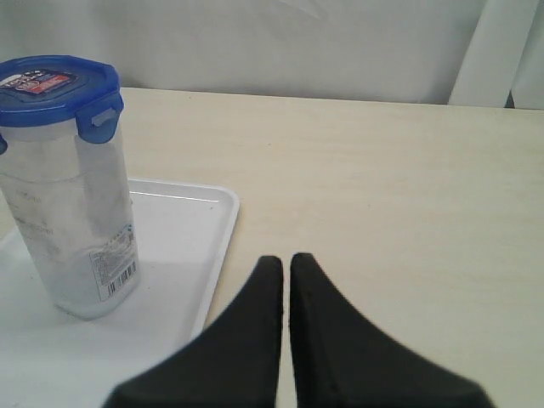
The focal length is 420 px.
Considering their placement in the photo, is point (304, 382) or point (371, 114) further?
point (371, 114)

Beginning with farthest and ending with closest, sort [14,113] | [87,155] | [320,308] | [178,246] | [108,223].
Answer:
[178,246], [108,223], [87,155], [14,113], [320,308]

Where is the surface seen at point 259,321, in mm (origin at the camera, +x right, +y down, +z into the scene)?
(-2, 25, 79)

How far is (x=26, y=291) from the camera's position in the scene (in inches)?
13.40

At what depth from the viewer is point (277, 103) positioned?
680mm

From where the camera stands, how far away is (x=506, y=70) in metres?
0.664

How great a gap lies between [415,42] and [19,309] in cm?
63.1

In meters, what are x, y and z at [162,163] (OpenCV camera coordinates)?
(-0.131, -0.030, 0.508)

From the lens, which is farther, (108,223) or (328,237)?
(328,237)

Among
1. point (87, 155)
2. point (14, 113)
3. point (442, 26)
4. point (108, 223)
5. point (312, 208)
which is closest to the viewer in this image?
point (14, 113)

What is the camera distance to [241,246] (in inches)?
15.58

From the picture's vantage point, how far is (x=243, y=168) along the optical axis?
509 mm

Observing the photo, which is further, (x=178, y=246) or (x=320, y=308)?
(x=178, y=246)

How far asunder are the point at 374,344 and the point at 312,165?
459 mm

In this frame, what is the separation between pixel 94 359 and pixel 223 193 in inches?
8.02

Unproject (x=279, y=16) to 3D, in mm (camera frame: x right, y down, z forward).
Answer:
(13, -267, 655)

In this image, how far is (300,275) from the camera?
0.100 metres

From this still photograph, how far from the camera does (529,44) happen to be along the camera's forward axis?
2.136 ft

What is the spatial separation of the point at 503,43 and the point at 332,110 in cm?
27.2

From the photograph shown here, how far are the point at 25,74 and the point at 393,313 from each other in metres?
0.309

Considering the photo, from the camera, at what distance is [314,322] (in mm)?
79

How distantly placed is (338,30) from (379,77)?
106 millimetres

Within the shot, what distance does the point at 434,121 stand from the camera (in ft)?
2.155
